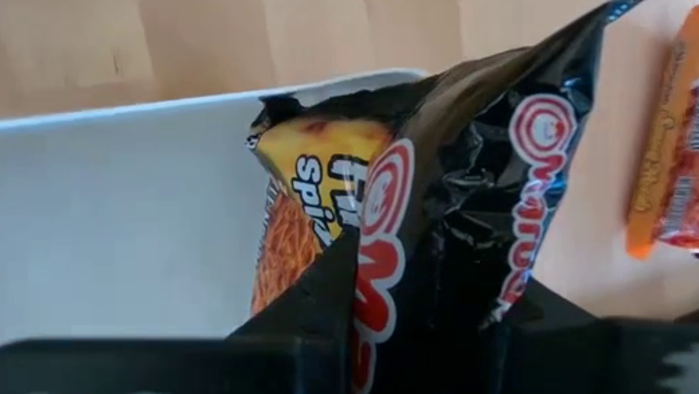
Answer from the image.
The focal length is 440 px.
How far does the point at (x=373, y=332) lie from the point of view of this shot?

Approximately 6.9 cm

Estimate how far from the lens the point at (x=449, y=7) is.

Approximately 20.2 cm

Estimate how far from the lens the point at (x=121, y=171) is.

Approximately 16.9 cm

Looking at this photo, what's the depth of the point at (x=182, y=108)?

Approximately 17.2 cm

Give me the depth of the point at (x=441, y=140).

Approximately 6.3 cm

How far does the camera sit from the point at (x=118, y=164)?

Approximately 16.8 cm

What's the camera's distance to the point at (x=172, y=257)?

Approximately 18.0 cm

